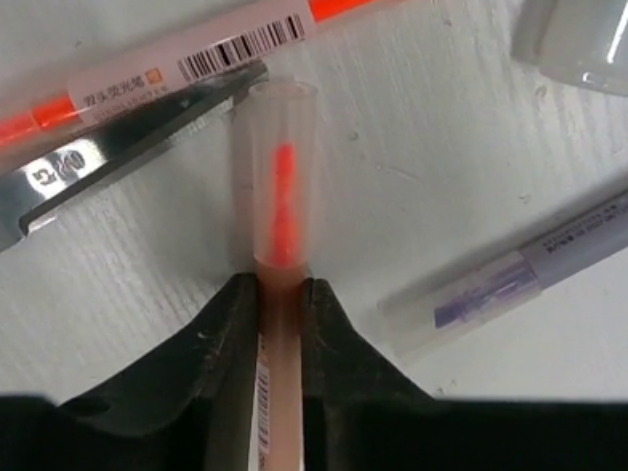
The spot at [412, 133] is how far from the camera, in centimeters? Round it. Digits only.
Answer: 14
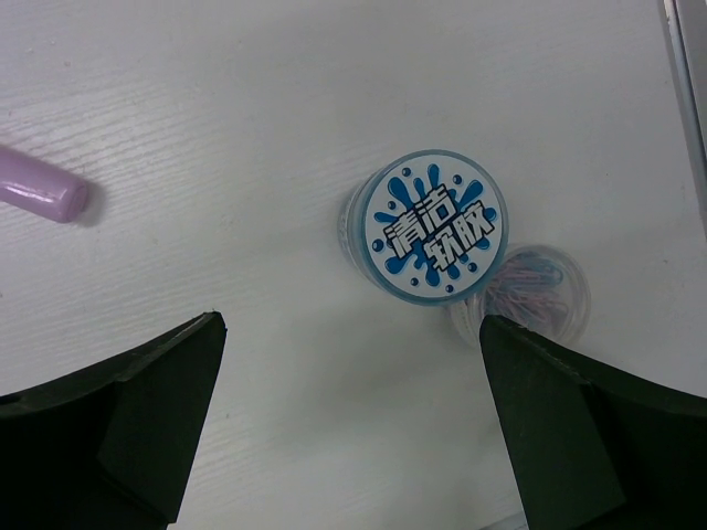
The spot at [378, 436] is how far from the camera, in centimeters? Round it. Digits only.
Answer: 25
